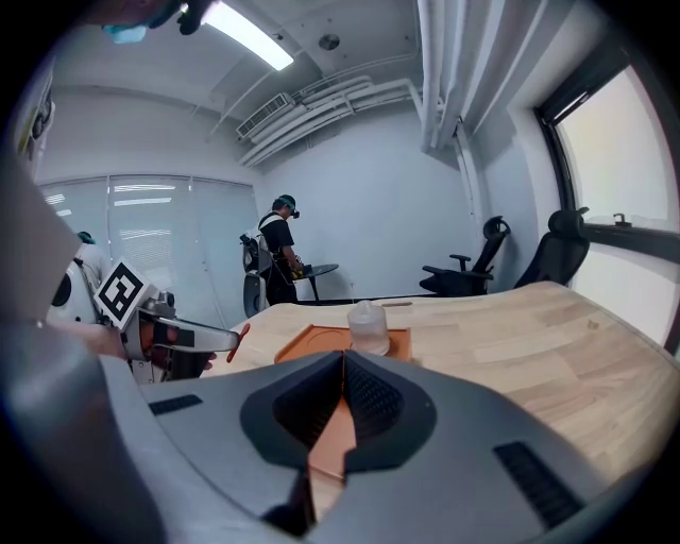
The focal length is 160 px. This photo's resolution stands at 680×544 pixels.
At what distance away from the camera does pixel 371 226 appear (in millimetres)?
2091

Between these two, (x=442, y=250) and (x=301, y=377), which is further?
(x=442, y=250)

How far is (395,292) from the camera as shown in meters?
2.187

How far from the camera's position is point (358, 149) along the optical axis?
74.19 inches

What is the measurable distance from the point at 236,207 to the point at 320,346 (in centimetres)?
265.1

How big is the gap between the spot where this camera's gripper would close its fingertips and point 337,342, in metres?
0.235

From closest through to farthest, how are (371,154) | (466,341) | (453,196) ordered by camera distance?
1. (466,341)
2. (453,196)
3. (371,154)

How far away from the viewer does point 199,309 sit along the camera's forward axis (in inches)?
62.56

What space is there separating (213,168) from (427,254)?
127.09 inches

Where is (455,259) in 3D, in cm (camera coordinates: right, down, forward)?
(140.7, -14.9, 176.5)

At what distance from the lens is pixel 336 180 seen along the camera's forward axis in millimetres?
2102

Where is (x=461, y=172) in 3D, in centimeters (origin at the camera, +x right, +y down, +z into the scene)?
(123.5, -102.8, 128.4)

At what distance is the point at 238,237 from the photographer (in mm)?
2152

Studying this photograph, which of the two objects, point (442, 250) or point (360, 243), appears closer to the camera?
point (442, 250)

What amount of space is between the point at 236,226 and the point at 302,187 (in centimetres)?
117.8

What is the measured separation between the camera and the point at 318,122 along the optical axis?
1.659m

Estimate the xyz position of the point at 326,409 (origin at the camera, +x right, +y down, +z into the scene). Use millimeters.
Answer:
(-10, 84, 80)

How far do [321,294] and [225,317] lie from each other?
1.490 metres

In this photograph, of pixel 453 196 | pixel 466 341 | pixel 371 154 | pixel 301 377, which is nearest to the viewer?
pixel 301 377

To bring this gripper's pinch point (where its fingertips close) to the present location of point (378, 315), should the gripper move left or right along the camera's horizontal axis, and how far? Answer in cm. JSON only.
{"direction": "right", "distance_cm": 6.6}

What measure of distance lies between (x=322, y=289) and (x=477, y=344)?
2.429 m

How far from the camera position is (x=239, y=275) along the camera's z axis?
7.038ft

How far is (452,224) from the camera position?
169.4cm

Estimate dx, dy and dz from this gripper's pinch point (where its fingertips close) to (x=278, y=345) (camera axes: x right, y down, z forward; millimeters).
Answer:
(-194, 182, 357)

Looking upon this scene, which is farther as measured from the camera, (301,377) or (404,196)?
(404,196)

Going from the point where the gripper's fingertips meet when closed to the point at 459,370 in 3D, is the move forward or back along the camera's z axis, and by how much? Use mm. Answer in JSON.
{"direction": "forward", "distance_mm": 131}

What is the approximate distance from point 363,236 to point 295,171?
1537 millimetres
